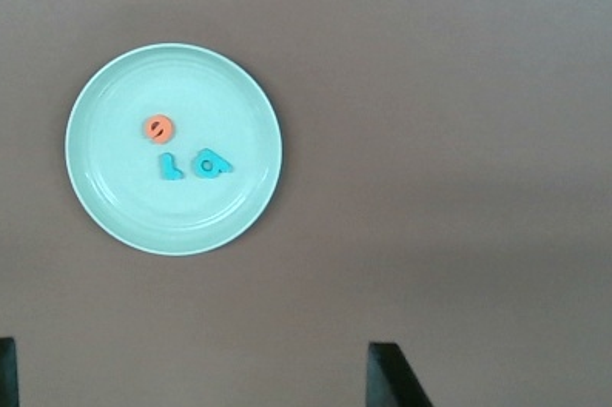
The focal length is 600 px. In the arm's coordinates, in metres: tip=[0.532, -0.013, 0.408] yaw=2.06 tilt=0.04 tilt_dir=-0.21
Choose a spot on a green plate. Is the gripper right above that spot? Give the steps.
Green plate: at (110, 205)
Where the gripper would land: (231, 139)
Gap right in the image ~ -0.117 m
Gap up in the image ~ -0.062 m
Image right, in the arm's axes = (cos(yaw), sin(yaw)) = (cos(2.06), sin(2.06)) = (-0.470, 0.883)
Image up, in the arm's axes = (-sin(yaw), cos(yaw)) = (-0.883, -0.470)
Move = gap right * image right + gap up * image up = -0.117 * (-0.470, 0.883) + (-0.062) * (-0.883, -0.470) = (0.110, -0.074) m
Goal = tip + move = (0.532, -0.013) + (0.110, -0.074) = (0.642, -0.087) m
Length of the move = sqrt(0.110**2 + (-0.074)**2) = 0.133 m
Lined up (within 0.02 m)? 0.133 >= 0.02, so no
